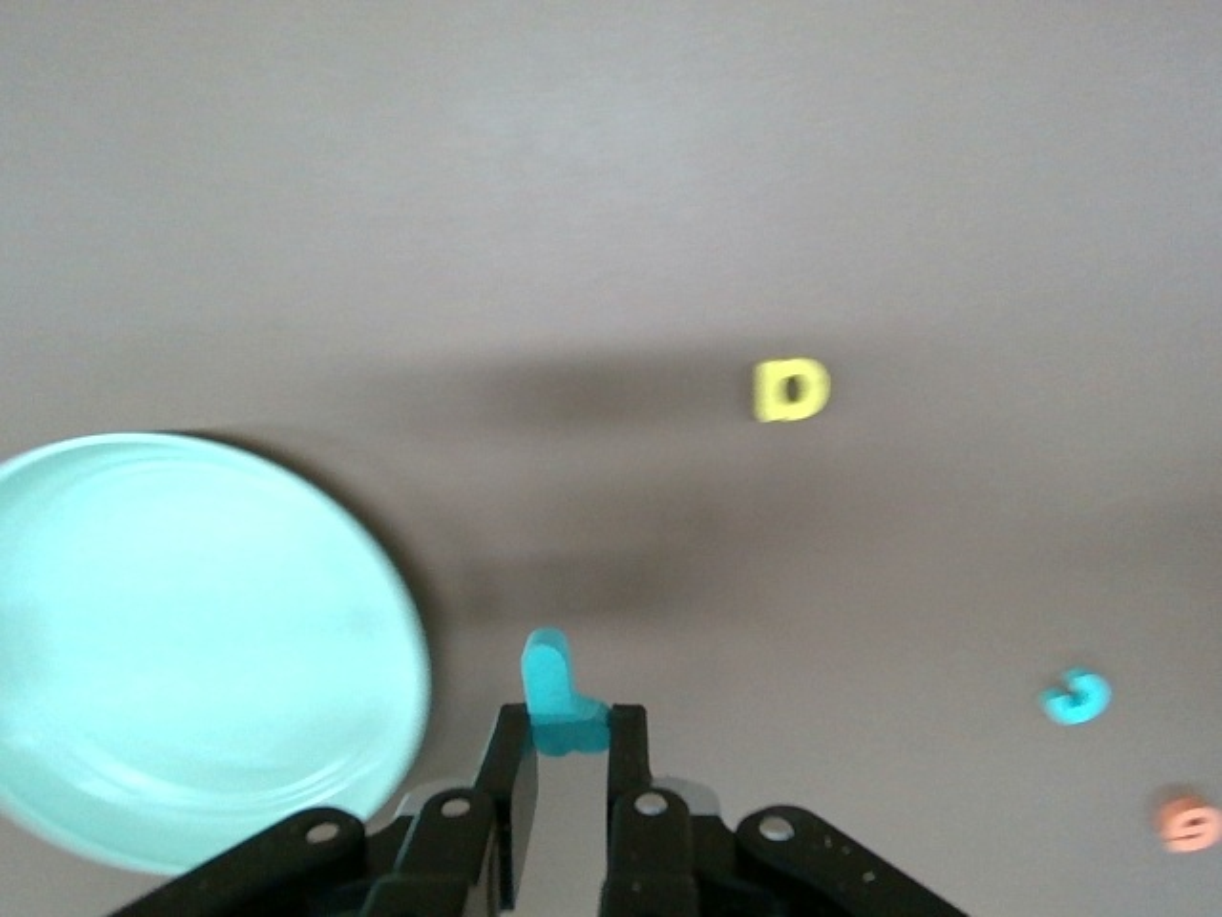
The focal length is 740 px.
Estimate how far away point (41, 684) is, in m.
0.309
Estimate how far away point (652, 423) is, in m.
0.299
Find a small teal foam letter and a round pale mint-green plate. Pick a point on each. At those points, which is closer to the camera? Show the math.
Small teal foam letter: pixel (558, 700), depth ≈ 14.3 cm
Round pale mint-green plate: pixel (193, 650), depth ≈ 31.1 cm
Comparison: 14.3 < 31.1
Closer to the camera: small teal foam letter
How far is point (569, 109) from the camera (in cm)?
26.6
